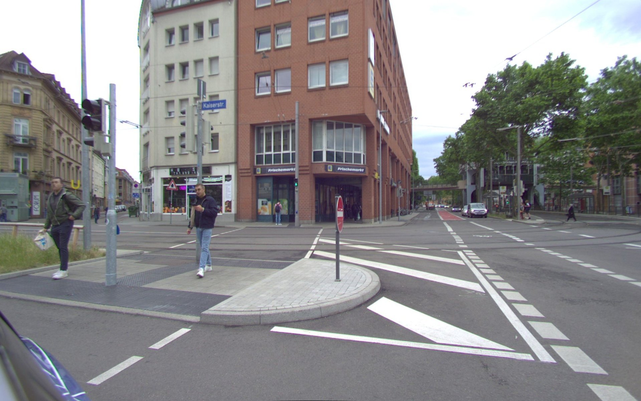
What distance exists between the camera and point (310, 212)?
23.6 metres

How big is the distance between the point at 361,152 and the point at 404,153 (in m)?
31.8

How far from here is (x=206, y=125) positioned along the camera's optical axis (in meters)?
8.15

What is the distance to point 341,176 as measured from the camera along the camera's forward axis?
84.3 ft

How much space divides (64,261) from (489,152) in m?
55.2

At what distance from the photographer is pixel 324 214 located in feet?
91.5

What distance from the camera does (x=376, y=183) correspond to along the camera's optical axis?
29.7 m

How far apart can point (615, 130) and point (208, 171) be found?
4364 centimetres

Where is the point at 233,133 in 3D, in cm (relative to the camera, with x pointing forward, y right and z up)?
(2549, -628, 488)

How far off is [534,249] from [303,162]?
51.2 ft

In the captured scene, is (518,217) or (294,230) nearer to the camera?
(294,230)

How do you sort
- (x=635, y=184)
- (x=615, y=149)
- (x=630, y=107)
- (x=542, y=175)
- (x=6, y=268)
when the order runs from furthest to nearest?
(x=542, y=175) → (x=635, y=184) → (x=615, y=149) → (x=630, y=107) → (x=6, y=268)

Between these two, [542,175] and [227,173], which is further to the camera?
[542,175]

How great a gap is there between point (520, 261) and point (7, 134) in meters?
47.3

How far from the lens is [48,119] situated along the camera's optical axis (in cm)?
3900

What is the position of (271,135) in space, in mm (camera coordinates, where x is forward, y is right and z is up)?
(28996, -3827, 5362)

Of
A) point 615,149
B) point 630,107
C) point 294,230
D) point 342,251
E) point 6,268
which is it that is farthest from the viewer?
point 615,149

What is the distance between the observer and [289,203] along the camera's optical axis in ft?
86.6

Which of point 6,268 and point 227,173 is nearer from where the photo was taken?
point 6,268

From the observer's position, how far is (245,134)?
988 inches

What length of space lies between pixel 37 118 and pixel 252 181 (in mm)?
29932

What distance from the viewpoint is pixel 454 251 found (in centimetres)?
991

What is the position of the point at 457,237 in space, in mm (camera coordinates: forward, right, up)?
(14504, 6205, -1599)
